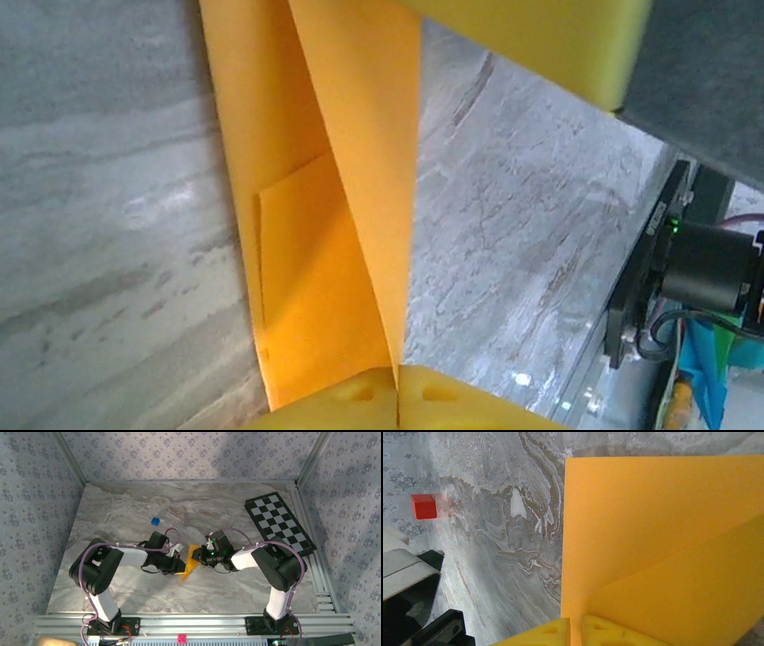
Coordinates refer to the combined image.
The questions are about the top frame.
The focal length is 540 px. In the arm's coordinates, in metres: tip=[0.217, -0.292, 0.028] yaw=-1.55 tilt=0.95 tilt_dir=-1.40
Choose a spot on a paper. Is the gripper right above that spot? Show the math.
Paper: at (331, 210)
Where the gripper would land: (319, 361)
Error right in the picture ≈ 0.000 m
Error up in the picture ≈ 0.032 m
Picture right, in the arm's axes = (cos(yaw), sin(yaw)) = (cos(-1.55), sin(-1.55)) = (0.021, -1.000)
Picture up, in the arm's axes = (-sin(yaw), cos(yaw)) = (1.000, 0.021)
Move = error right × picture right + error up × picture up = 0.000 × (0.021, -1.000) + 0.032 × (1.000, 0.021) = (0.032, 0.001) m
Goal = tip + move = (0.217, -0.292) + (0.032, 0.001) = (0.249, -0.291) m
Length of the move = √(0.032² + 0.001²) = 0.032 m
Lined up (within 0.02 m)? 0.032 ≥ 0.02, so no
